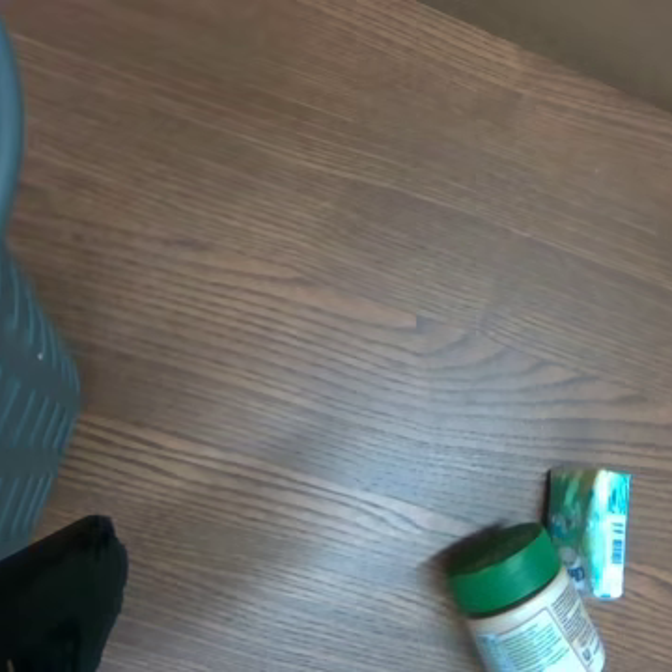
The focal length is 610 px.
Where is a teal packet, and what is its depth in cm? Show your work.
Location: (588, 491)
Edge pixels: (583, 591), (590, 468)
Apparent size = sqrt((590 - 583)**2 + (591 - 468)**2) = 123 px
Physical size ~ 7.3 cm
Distance from the camera = focal length * physical size / apparent size = 610 * 7.3 / 123 = 36.2 cm
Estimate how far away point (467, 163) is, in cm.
46.3
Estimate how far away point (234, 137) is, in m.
0.419
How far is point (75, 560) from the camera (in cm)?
8.2
